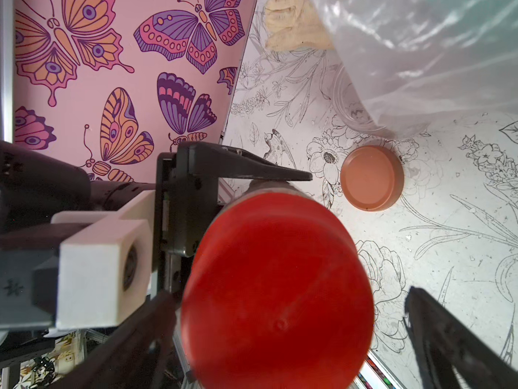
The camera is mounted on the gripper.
Q1. Would the brown lid @ x=373, y=170 sit on the left once the photo is rotated through 180 degrees?
A1. yes

Q2. In the camera's view, shifting the gripper which way, left or right, would narrow the sideways gap to the brown lid @ x=373, y=170?
A2. right

